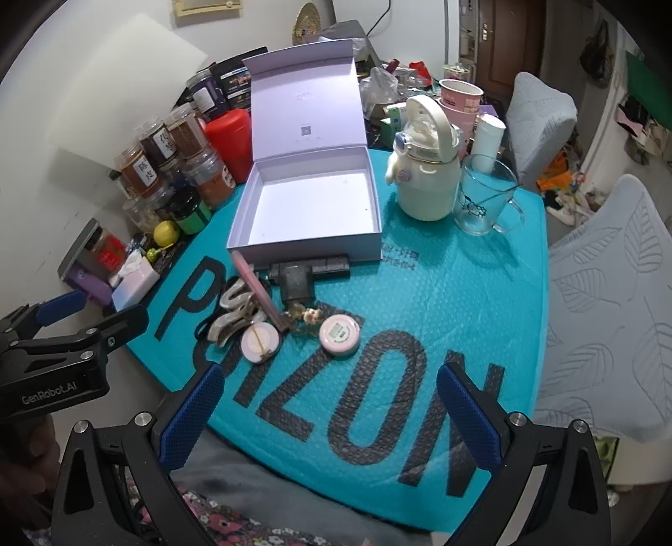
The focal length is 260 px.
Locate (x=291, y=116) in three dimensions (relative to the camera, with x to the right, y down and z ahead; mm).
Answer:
(-76, -331, 422)

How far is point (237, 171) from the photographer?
48.3cm

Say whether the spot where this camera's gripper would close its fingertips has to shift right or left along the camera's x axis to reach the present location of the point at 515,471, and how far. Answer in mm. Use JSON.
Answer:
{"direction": "right", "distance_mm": 48}

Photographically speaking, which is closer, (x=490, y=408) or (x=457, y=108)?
(x=490, y=408)

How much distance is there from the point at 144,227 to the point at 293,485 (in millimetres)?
573

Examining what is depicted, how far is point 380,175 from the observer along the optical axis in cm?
45.6

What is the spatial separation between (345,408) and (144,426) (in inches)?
9.87

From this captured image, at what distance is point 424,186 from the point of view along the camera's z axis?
318mm

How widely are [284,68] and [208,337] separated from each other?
1.770ft

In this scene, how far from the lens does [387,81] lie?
0.448m

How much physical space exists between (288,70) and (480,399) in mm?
604

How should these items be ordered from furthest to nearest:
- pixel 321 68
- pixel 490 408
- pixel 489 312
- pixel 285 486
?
1. pixel 321 68
2. pixel 489 312
3. pixel 285 486
4. pixel 490 408

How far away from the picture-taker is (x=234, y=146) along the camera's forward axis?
435 mm

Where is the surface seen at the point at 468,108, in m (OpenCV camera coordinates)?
(0.254, -0.329, 0.342)

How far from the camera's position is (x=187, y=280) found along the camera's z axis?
16.02 inches

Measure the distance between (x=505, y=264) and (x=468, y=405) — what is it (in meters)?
0.347

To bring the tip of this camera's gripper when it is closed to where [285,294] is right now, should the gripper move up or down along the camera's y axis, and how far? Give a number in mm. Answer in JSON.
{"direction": "up", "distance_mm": 27}

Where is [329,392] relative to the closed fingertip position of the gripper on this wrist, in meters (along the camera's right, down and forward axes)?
(-0.002, 0.090, 0.161)

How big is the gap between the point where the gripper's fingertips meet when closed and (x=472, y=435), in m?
0.078

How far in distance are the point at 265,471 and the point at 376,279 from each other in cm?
29.2

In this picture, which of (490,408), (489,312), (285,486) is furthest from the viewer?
(489,312)

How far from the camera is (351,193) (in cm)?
44.0

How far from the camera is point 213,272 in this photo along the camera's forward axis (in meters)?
0.406

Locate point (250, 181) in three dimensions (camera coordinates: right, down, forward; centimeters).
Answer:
(-14.9, -19.5, 43.4)

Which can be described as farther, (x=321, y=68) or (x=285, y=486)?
(x=321, y=68)

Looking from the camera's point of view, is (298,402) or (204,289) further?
(204,289)

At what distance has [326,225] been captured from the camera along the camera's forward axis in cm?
41.1
